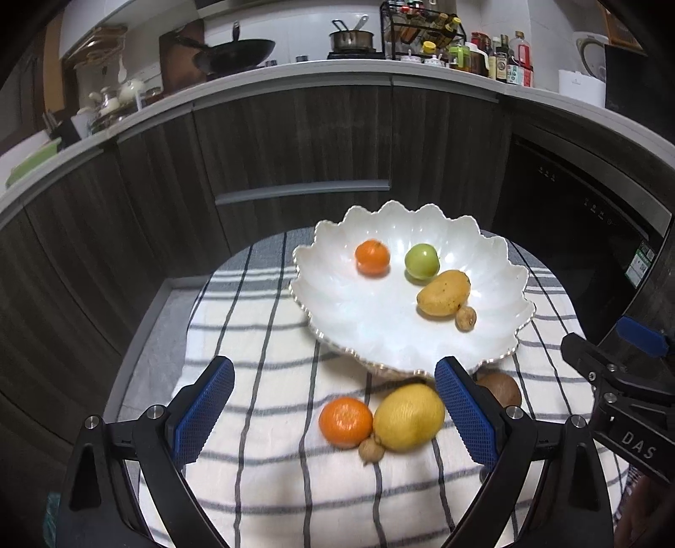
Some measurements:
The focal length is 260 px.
Is the spot at 293,328 in excess of 100 millimetres from the lens?
Yes.

Depth estimate for the spot at 311,487, please. Answer in mm. A rough figure will do.
~172 millimetres.

Estimate the camera's range to the spot at 402,175. Answer in mm. A rough figure will do.
~749 millimetres.

How far does the spot at 325,233 sit from the spot at 424,378? Answer in mm. A rough figure will do.
~226 millimetres.

Please report the distance between the lens and the spot at 397,286. Answer in mm. A rough figure will do.
~338 millimetres.

What depth does the camera see the spot at 424,378 at? Answer in mm. A rough figure will do.
~203 millimetres.

Say whether the spot at 314,479 is located less than 89 millimetres from the camera that shot this.
No.

Report the depth value at the spot at 325,233. Answer in mm. A rough figure will do.
~346 millimetres.

